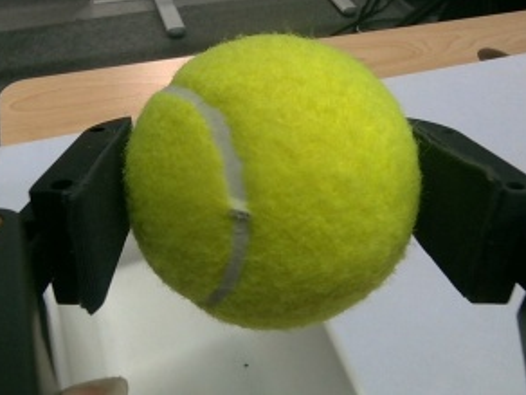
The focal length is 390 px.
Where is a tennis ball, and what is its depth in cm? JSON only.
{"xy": [271, 165], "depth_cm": 6.3}
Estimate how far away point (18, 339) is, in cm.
4.9
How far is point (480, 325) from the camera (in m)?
0.254
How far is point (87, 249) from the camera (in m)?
0.074
